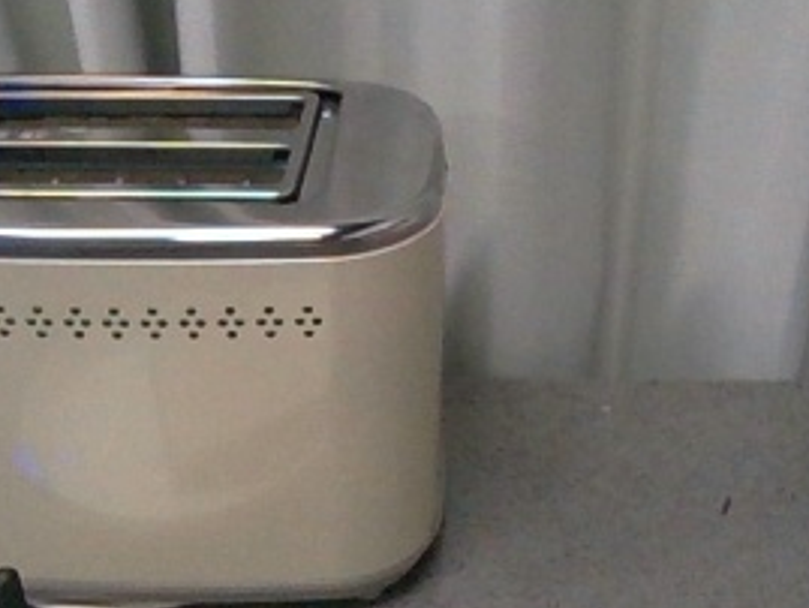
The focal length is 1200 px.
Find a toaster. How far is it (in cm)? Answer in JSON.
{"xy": [118, 320], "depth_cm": 41.7}
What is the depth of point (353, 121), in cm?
48.3
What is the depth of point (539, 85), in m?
0.59
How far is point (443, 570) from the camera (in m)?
0.52
